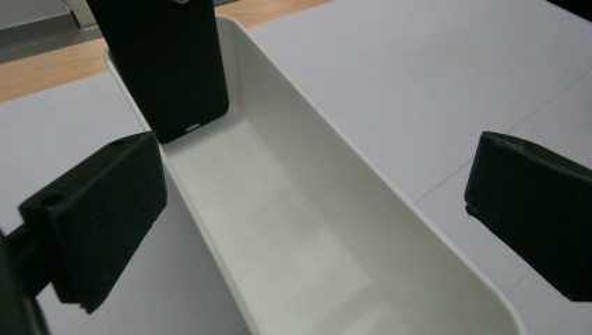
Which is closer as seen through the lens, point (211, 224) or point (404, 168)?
point (211, 224)

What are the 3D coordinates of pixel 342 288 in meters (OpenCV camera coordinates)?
(0.033, 0.086, 0.216)

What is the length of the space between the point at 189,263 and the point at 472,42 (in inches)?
17.70

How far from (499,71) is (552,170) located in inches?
15.69

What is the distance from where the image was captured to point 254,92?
0.25m

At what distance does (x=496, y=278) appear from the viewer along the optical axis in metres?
0.23

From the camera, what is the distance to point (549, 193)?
0.07 meters

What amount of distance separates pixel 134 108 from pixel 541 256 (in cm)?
18.9

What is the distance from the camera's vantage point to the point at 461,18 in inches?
17.80

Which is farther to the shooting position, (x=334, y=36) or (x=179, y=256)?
(x=334, y=36)

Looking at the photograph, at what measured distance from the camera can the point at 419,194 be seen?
27.0 centimetres

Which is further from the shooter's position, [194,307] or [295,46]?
[295,46]

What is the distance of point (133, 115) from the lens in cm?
29.3

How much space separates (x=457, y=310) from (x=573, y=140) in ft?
0.97

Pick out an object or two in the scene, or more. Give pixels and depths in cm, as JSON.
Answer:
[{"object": "phone", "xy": [168, 63], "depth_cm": 22.9}, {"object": "bin", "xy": [292, 231], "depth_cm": 23.7}]

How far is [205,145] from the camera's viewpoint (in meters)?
0.28

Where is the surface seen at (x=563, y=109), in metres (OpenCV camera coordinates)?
(0.313, -0.068, 0.352)

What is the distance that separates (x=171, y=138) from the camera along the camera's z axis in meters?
0.27
